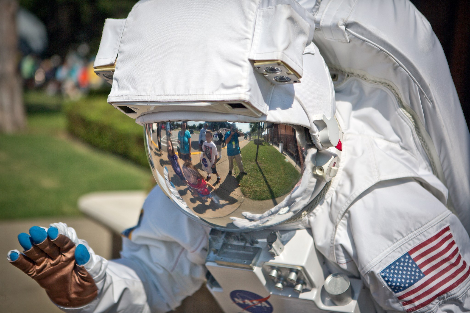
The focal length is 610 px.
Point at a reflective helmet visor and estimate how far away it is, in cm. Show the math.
Position in the image: (239, 167)
Endpoints: (148, 157), (315, 183)
Span in pixels = sqrt((315 - 148)^2 + (183 - 157)^2) = 169 px
Real span ≈ 27.7 cm
Depth = focal length * real span / span in pixels = 610 * 27.7 / 169 = 100.0 cm
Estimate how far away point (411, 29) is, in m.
1.055
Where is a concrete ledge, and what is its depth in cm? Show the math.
Position in the image: (113, 208)
Endpoints: (78, 206), (140, 209)
Span in pixels = sqrt((140 - 78)^2 + (209 - 206)^2) = 62 px
Real span ≈ 24.5 cm
Depth = focal length * real span / span in pixels = 610 * 24.5 / 62 = 241.0 cm
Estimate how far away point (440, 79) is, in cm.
107.4
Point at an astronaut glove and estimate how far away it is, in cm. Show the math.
Position in the image: (60, 264)
Endpoints: (20, 234), (98, 292)
Span in pixels = sqrt((98 - 20)^2 + (292 - 234)^2) = 97 px
Real span ≈ 17.6 cm
Depth = focal length * real span / span in pixels = 610 * 17.6 / 97 = 110.7 cm
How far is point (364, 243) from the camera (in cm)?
103.6
